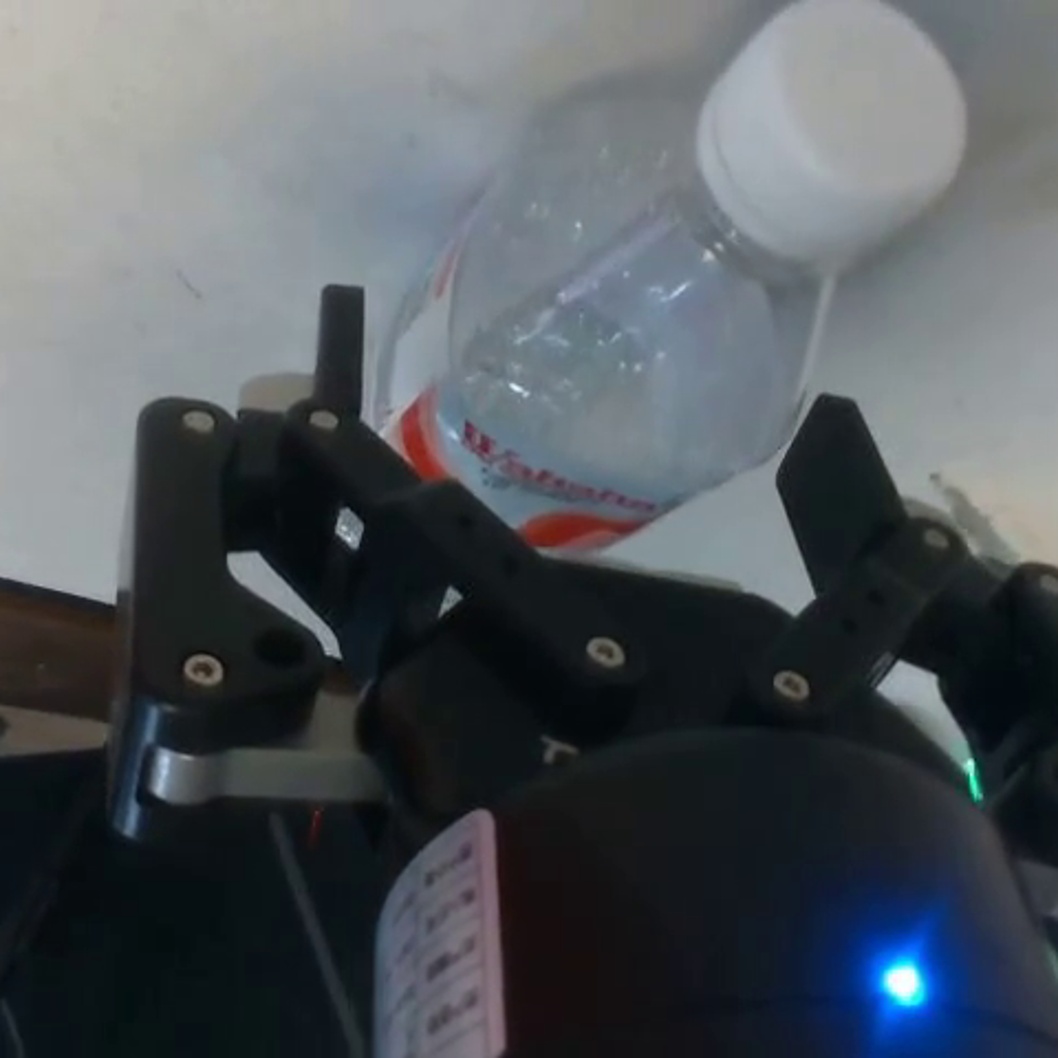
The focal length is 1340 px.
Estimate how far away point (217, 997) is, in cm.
142.2
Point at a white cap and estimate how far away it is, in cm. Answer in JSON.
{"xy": [829, 137], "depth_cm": 17.1}
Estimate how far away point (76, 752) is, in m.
1.68
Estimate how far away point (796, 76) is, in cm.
17.1
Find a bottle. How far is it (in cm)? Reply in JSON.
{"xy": [600, 353], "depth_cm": 21.2}
